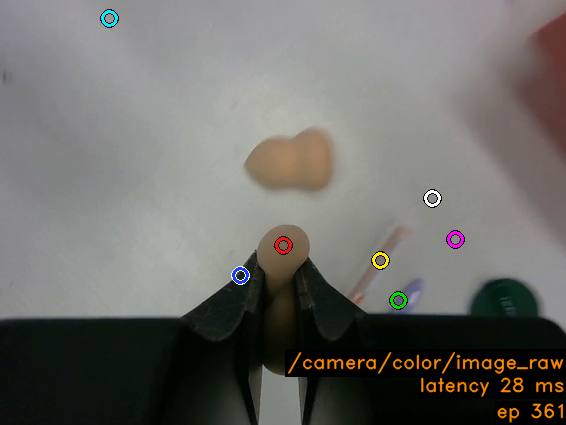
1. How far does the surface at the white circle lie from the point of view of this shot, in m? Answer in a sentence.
I'd estimate 0.244 meters.
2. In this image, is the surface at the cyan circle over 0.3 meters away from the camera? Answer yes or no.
no
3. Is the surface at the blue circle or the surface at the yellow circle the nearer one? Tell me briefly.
Going with the surface at the blue circle.
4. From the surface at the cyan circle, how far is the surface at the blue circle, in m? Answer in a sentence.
I get 0.220 meters.
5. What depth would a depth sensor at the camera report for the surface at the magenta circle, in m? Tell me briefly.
Around 0.246 meters.
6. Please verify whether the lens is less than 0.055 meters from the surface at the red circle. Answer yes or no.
no
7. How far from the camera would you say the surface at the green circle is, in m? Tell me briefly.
Close to 0.247 meters.
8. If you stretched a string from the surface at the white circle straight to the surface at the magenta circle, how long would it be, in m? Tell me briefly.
Close to 0.034 meters.
